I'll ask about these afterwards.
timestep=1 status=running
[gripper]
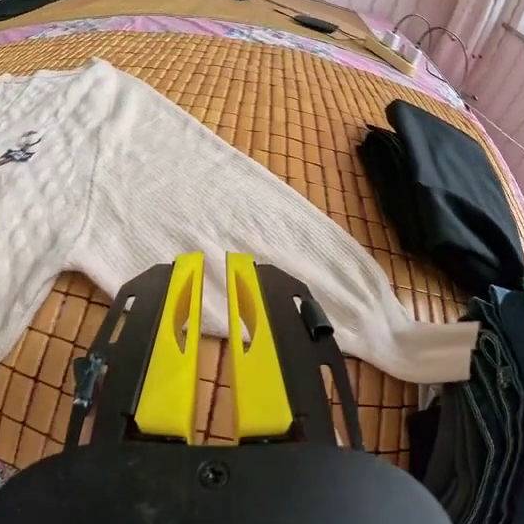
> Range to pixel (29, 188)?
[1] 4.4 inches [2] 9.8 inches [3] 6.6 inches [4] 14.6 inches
[2]
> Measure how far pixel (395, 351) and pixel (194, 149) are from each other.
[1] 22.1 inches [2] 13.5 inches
[2]
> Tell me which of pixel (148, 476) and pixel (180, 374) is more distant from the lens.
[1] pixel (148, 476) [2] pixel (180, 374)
[2]
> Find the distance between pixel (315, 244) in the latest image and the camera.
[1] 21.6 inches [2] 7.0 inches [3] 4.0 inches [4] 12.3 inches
[4]
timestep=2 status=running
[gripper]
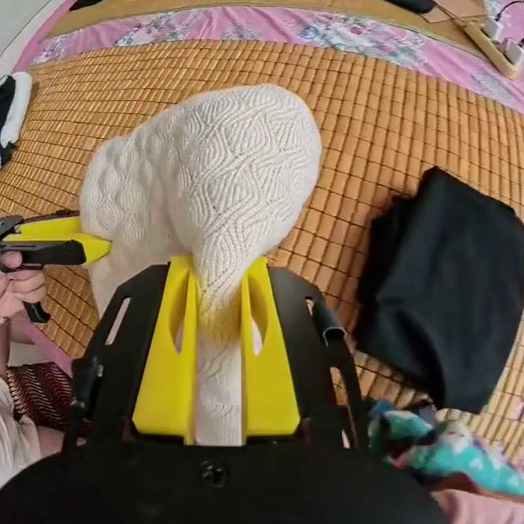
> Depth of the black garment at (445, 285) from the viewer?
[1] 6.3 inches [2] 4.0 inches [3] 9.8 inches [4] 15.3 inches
[4]
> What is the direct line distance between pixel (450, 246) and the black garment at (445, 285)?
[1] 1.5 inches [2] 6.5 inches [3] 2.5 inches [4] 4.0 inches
[3]
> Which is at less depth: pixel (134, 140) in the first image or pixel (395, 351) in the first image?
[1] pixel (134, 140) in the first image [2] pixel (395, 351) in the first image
[2]
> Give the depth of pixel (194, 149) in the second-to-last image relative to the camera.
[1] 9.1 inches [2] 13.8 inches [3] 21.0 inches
[2]
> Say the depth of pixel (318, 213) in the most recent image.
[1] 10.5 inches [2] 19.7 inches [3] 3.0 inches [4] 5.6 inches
[2]
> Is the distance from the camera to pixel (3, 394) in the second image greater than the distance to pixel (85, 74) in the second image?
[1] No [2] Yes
[1]
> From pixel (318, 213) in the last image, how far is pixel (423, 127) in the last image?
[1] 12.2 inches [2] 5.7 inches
[1]
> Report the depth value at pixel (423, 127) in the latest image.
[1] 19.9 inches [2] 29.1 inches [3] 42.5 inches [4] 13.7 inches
[1]
